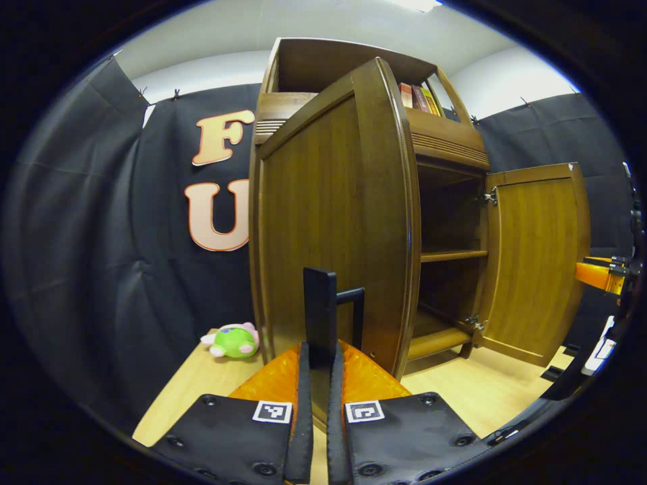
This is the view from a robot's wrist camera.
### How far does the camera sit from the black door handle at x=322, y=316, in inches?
About 4.3 inches

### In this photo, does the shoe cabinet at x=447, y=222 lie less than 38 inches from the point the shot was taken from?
Yes

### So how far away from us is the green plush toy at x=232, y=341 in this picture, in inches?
About 22.3 inches

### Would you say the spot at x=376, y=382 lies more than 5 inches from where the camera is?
No

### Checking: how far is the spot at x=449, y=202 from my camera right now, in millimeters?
About 598 millimeters

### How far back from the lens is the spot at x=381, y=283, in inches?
About 5.2 inches

